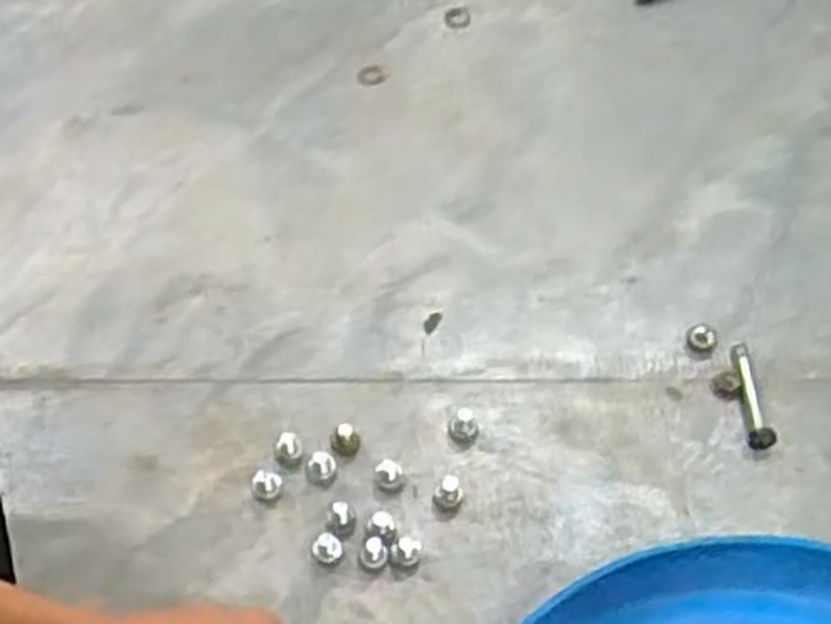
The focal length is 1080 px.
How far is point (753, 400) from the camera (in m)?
0.55
